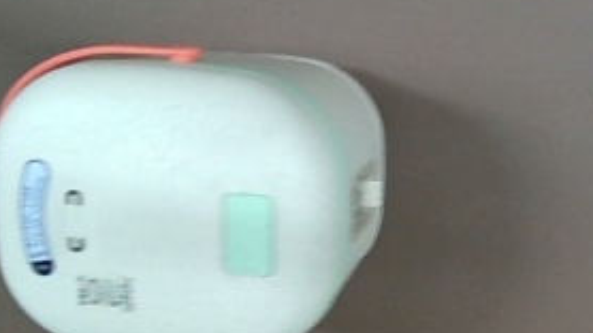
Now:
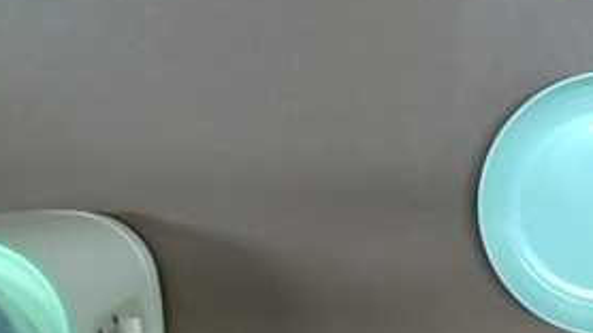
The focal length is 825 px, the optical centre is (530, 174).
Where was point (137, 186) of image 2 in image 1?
[368, 40]
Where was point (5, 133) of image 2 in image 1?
out of view
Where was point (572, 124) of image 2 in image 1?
out of view
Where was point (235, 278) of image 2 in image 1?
[460, 151]
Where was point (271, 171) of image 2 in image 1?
[515, 41]
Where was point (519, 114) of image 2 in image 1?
out of view
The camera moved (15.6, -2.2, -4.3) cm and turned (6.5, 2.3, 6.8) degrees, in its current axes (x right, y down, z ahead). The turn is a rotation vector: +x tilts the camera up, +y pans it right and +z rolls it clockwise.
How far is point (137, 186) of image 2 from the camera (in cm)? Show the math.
Same point in image 1: (368, 40)
Lens distortion: small
With the camera's turn undone = (368, 40) rotated by (-6.5, -2.3, -6.8) degrees = (326, 156)
Parallax in x = 326 − 137 = 189 px
Pixels from centre = 326 − 530 = -204 px
Depth = (focal length × move right − pixels from centre × move ahead) / parallax = (825 × 15.6 − (-204) × (-4.3)) / 189 = (12870 − 877.2) / 189 = 11992.8 / 189 = 63.5 cm
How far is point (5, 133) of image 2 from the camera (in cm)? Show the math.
Same point in image 1: out of view, so can't triangulate
Depth ≈ 62.5 cm
